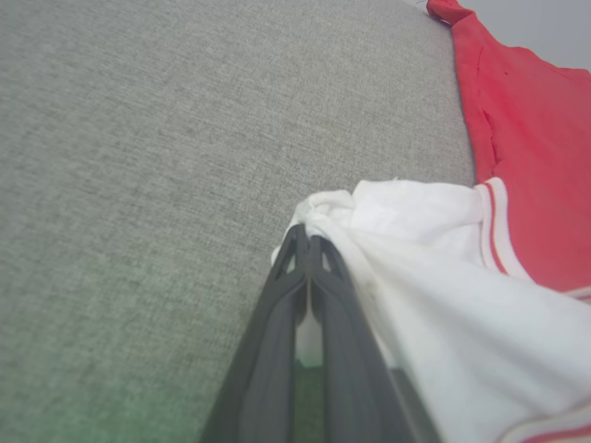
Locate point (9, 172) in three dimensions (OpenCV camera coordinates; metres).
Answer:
(-0.091, -0.016, 0.098)

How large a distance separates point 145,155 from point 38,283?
1.98 inches

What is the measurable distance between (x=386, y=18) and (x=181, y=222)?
21.0 cm

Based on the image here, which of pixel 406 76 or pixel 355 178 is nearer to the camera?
pixel 355 178

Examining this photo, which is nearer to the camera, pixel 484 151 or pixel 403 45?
pixel 484 151

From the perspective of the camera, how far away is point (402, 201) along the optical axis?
0.121 m

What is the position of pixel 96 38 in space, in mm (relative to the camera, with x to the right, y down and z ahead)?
(-87, -80, 131)

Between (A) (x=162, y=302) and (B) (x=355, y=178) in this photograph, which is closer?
(A) (x=162, y=302)

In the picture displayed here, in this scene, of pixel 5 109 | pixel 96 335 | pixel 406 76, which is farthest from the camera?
pixel 406 76

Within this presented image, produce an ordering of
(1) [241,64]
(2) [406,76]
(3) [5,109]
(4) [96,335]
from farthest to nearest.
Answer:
(2) [406,76], (1) [241,64], (3) [5,109], (4) [96,335]

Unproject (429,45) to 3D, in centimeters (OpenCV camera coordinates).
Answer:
(9.5, -12.6, 20.0)

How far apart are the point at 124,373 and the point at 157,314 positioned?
0.017m

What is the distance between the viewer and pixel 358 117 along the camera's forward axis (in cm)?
14.1

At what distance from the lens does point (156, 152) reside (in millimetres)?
111

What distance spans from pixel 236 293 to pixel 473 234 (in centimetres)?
10.0

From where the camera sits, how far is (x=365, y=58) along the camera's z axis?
16.8 centimetres

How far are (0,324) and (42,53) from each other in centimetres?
10.6

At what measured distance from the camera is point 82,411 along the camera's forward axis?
3.09 inches

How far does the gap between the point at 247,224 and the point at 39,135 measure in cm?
7.8

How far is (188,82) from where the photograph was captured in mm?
129

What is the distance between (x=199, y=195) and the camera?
10.7 centimetres

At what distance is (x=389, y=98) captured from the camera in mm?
153

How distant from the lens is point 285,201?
11.2 centimetres
